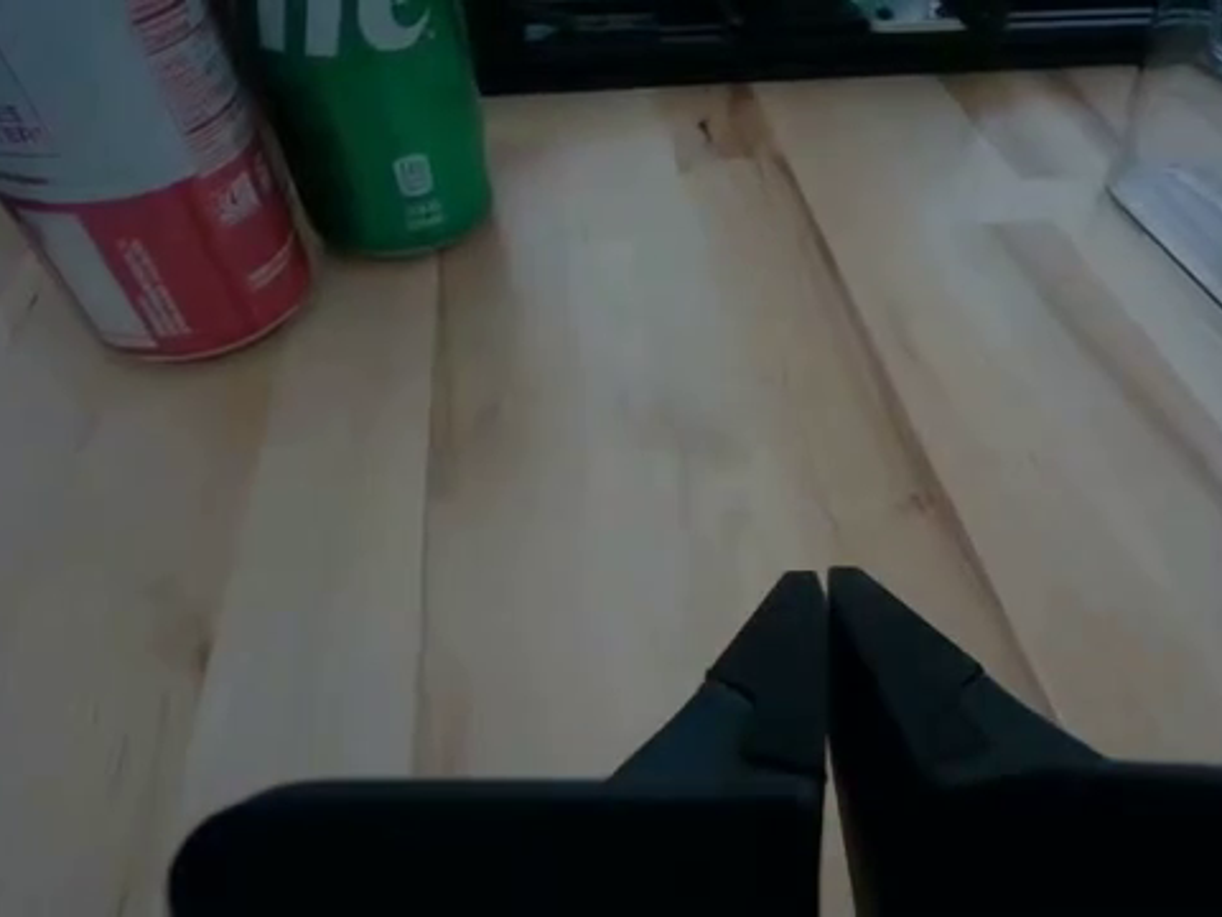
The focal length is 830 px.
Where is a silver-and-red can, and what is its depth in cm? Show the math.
Position in the image: (143, 177)
Opposite edges: (13, 216), (232, 67)
Span in pixels = √((232 − 13)² + (216 − 67)²) = 265 px
Actual span ≈ 6.6 cm
Depth = focal length × actual span / span in pixels = 830 × 6.6 / 265 = 20.7 cm
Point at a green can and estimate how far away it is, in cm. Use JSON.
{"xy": [372, 128], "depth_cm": 24.7}
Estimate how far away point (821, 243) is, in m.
0.307
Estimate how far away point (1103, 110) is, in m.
0.389
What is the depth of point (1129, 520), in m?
0.223
